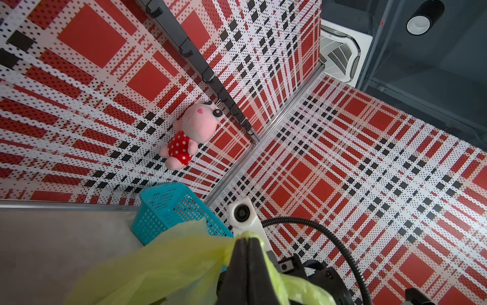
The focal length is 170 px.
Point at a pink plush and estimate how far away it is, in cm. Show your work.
Location: (195, 129)
Endpoints: (165, 162), (214, 104)
Apparent size = √((214 - 165)² + (162 - 104)²) = 76 px
Physical size ≈ 20.4 cm
Depth = focal length × physical size / apparent size = 170 × 20.4 / 76 = 45.6 cm
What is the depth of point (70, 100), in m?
0.329
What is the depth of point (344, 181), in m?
0.710
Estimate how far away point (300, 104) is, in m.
0.878
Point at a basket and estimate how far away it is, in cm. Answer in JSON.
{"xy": [171, 204], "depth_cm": 67.1}
